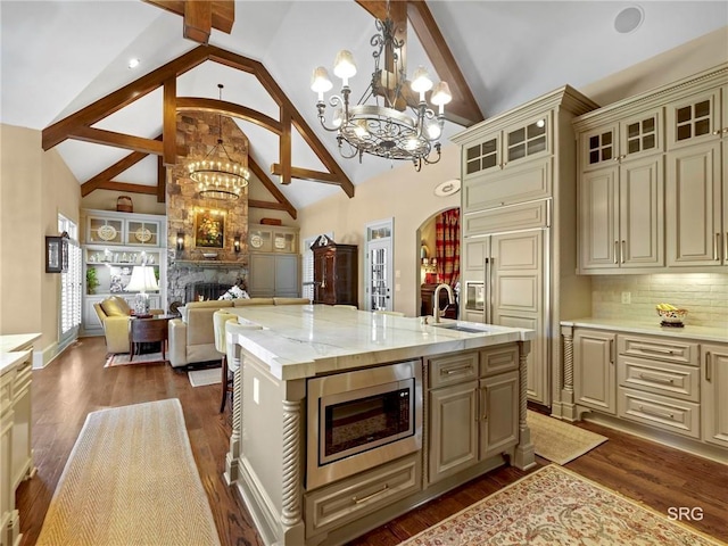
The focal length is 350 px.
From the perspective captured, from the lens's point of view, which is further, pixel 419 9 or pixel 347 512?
pixel 419 9

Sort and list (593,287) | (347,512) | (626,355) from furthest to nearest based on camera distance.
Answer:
(593,287)
(626,355)
(347,512)

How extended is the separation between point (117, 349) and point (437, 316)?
5.70 meters

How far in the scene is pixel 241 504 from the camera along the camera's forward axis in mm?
2045

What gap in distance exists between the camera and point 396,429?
1.89 m

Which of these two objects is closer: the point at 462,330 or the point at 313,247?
the point at 462,330

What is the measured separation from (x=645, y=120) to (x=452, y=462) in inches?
128

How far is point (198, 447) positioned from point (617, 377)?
350cm

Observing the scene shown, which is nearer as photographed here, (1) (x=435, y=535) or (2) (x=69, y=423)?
(1) (x=435, y=535)

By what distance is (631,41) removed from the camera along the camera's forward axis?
3.40m

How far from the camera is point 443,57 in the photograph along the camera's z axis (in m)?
4.38

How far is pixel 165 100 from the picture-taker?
598 centimetres

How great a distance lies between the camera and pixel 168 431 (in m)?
2.99

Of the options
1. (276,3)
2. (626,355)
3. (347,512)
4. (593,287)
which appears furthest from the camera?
(276,3)

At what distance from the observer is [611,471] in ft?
7.95

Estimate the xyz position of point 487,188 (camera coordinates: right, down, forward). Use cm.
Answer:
(138, -95, 394)

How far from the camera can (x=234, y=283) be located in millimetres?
9773

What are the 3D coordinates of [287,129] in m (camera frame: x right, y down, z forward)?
(-1.60, -3.00, 7.35)

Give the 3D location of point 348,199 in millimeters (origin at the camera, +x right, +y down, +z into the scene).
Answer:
(-365, -1744, 8383)

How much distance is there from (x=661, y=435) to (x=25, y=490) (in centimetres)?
451

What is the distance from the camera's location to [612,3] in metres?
3.28

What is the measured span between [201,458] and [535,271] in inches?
130

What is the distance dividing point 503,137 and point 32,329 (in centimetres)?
664
